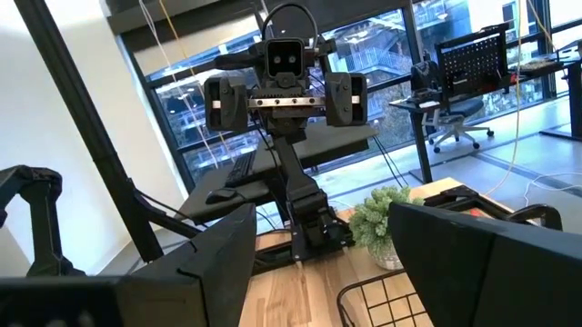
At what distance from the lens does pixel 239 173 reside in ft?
3.948

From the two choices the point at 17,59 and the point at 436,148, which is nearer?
the point at 17,59

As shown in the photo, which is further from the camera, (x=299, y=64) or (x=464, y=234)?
(x=299, y=64)

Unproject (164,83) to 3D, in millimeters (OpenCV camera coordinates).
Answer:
(-1573, -964, 3477)

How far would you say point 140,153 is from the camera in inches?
130.21

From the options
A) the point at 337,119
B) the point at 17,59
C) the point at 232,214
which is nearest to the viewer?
the point at 232,214

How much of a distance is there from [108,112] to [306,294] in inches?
132.94

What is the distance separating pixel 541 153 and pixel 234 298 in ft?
11.348

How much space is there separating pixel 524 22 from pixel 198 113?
4.127 m

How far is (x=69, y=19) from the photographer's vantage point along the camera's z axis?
9.559 ft

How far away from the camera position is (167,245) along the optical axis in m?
2.916

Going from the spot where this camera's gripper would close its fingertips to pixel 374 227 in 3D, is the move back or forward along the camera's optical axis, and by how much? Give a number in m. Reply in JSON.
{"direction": "forward", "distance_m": 0.403}

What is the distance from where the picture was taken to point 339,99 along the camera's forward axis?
0.333 meters

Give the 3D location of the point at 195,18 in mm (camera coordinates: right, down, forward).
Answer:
(-1151, -1655, 3314)

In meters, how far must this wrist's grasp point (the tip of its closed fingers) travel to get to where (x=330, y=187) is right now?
3.270

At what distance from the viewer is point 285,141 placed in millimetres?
676

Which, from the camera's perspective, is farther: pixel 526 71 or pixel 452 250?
pixel 526 71

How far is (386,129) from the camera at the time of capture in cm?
364.9

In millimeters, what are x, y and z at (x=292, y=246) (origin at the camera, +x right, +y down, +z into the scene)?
(-9, 193, 685)

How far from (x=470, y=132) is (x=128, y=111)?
13.228 ft

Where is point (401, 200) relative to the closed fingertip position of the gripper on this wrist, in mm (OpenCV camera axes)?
(177, 46, 415)

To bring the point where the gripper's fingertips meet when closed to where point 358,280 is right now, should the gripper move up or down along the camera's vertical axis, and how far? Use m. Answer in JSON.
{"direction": "down", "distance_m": 0.198}

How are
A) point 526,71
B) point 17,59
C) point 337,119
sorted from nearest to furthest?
point 337,119, point 526,71, point 17,59

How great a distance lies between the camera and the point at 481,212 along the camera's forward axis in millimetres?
621

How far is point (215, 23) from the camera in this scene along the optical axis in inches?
131.34

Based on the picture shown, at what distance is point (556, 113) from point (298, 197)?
13.881 ft

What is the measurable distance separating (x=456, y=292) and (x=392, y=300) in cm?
43.4
